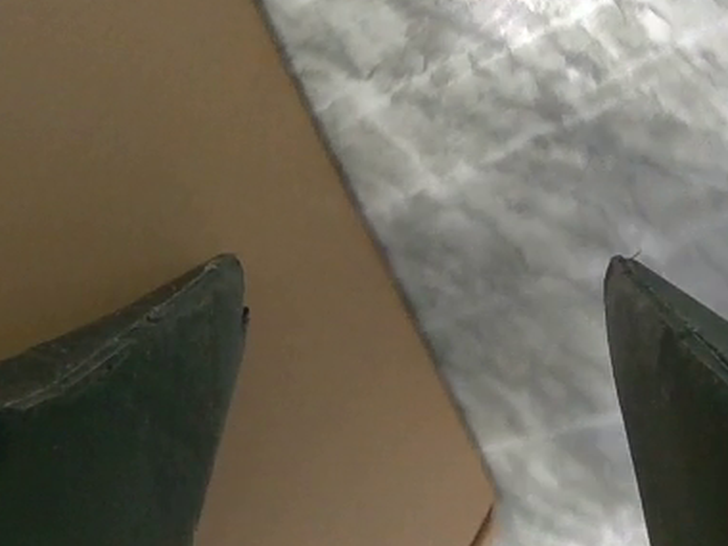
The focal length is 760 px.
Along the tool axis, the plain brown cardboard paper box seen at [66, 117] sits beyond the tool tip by 1cm.
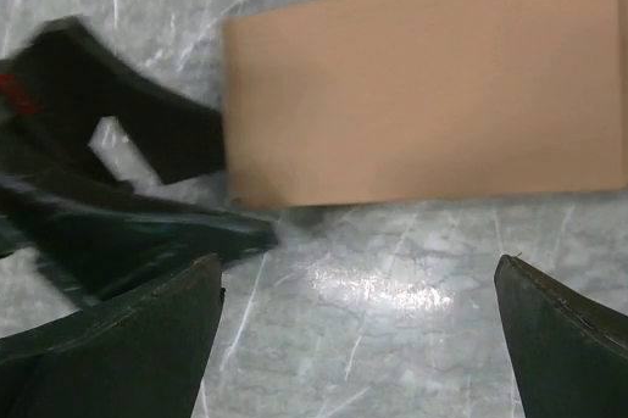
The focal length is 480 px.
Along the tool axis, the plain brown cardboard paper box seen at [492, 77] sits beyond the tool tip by 7cm.
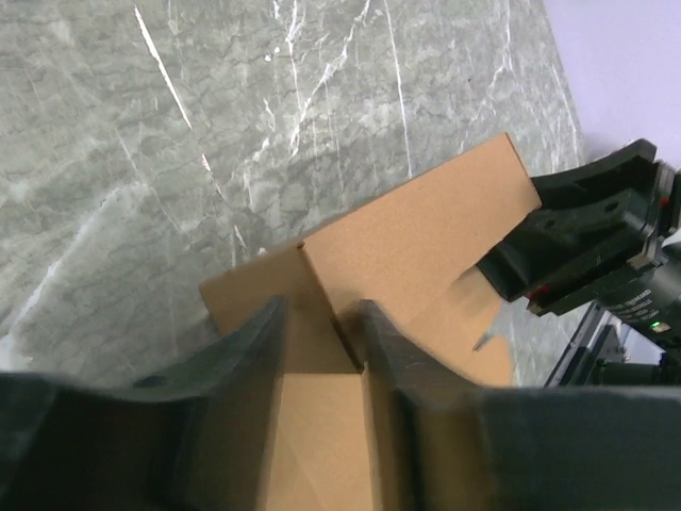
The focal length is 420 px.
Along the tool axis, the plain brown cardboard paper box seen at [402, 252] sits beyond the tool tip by 3cm.
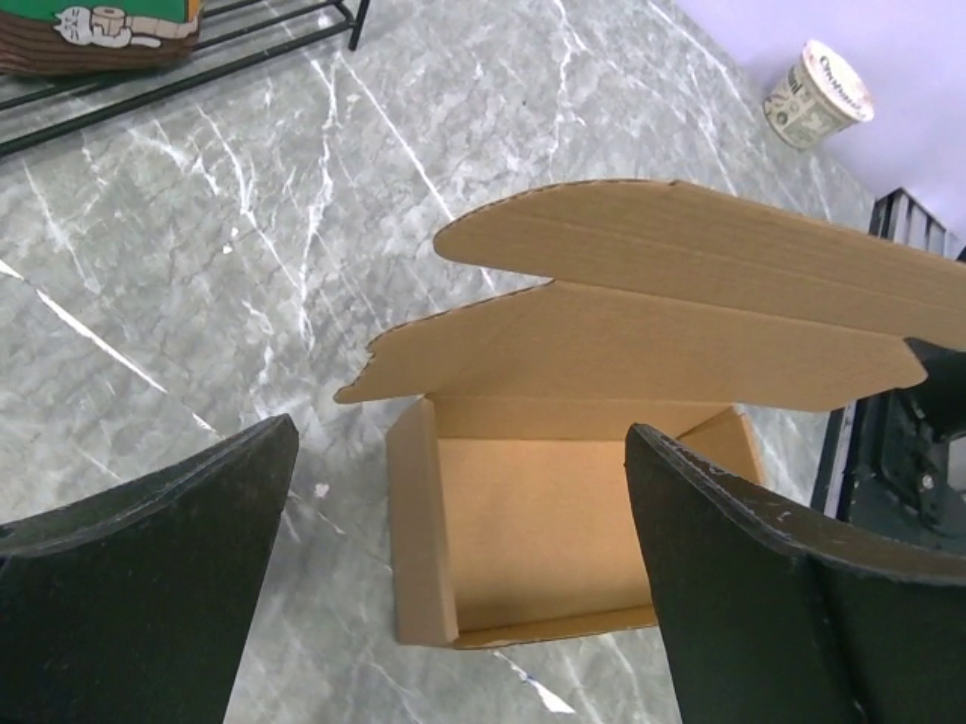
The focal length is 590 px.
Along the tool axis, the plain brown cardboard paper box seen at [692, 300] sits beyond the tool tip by 5cm.
